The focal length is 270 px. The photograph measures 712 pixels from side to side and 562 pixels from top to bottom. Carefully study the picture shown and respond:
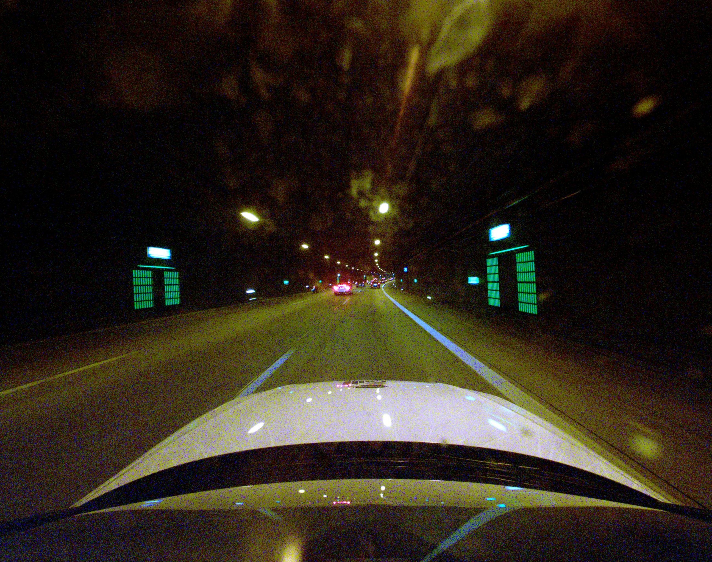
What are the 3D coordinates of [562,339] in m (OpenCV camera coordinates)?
(4.85, 1.42, 6.40)

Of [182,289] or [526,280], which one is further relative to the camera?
[182,289]

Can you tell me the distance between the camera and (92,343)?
680 cm

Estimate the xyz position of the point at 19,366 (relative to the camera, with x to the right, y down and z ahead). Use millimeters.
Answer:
(-6257, 1572, 4883)

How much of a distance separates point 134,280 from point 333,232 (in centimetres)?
1139

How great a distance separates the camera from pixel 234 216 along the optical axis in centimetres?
1358

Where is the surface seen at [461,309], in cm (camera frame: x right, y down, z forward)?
(498, 149, 1326)

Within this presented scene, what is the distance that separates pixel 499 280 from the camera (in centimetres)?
1161

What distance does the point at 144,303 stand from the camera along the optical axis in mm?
12487

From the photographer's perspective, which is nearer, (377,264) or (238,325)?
(238,325)

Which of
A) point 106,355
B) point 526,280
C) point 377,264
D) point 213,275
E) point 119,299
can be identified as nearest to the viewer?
point 106,355

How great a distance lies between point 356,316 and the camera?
11.2 meters

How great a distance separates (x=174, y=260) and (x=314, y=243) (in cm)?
1138

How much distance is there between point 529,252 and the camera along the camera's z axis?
29.9 feet

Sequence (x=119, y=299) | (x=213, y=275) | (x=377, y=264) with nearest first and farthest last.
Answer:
(x=119, y=299)
(x=213, y=275)
(x=377, y=264)

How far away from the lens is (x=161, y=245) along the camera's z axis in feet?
45.2

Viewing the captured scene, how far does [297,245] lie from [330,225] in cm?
864

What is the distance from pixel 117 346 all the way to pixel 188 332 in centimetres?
183

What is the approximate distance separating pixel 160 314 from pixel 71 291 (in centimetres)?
308

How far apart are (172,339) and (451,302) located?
13830 mm

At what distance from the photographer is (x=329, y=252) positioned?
3194 centimetres

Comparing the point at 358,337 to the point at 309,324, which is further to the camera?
the point at 309,324

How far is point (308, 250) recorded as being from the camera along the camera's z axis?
2894cm
